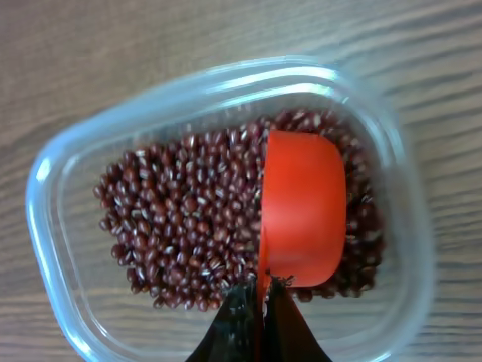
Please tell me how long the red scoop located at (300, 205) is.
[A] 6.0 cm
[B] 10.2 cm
[A] 6.0 cm
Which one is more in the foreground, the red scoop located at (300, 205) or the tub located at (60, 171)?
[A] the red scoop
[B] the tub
[A] the red scoop
